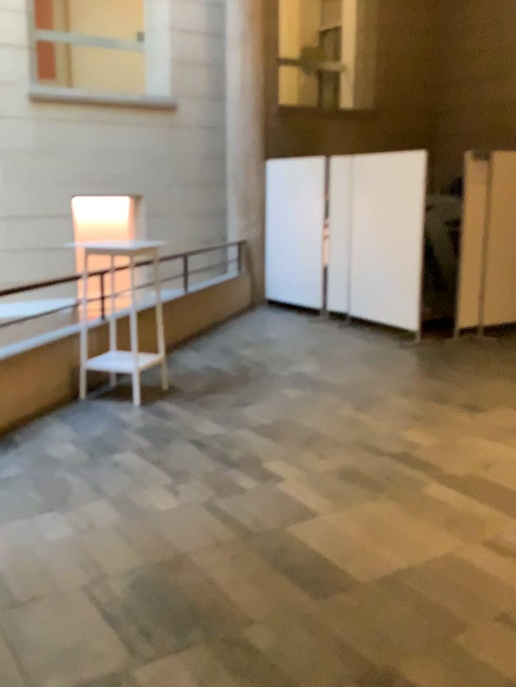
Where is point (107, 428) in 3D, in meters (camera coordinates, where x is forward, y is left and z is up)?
(4.95, 0.98, -0.55)

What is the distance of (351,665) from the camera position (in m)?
2.60

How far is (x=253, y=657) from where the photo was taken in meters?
2.64

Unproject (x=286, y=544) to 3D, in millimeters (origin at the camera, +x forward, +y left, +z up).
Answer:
(3427, -126, -904)

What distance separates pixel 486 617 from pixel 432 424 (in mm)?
2192

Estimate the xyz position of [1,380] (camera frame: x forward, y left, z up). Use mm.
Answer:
(4799, 1610, -235)

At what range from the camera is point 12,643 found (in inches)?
107

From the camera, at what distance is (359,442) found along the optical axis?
15.4 feet

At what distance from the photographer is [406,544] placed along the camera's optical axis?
11.3 feet

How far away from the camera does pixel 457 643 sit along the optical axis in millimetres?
2714

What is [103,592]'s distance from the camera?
3030 millimetres

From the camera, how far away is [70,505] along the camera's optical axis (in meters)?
3.83

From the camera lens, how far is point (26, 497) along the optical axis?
12.8 ft
